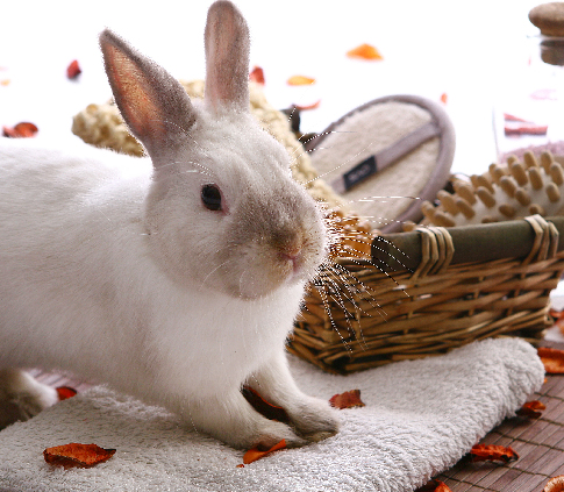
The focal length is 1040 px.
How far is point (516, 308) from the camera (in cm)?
68.1
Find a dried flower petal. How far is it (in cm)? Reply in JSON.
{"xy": [77, 455], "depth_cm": 52.9}
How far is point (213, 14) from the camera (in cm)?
53.0
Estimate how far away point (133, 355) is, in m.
0.54
